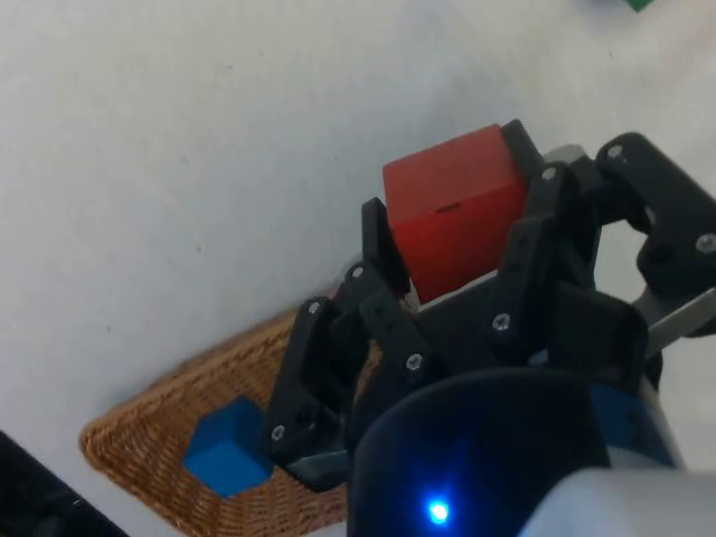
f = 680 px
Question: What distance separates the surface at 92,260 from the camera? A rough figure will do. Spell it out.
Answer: five hundred five millimetres

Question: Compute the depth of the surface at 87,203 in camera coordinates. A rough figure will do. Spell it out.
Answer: four hundred seventy-seven millimetres

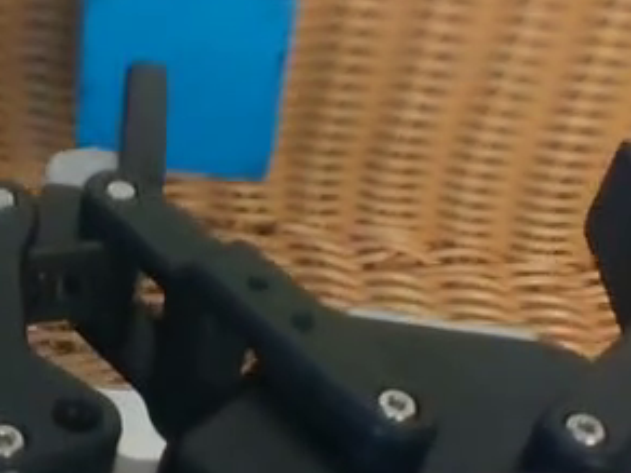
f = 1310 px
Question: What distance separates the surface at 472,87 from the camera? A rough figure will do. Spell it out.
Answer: three hundred eighty-eight millimetres

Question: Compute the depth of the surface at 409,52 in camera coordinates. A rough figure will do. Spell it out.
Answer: three hundred eighty millimetres

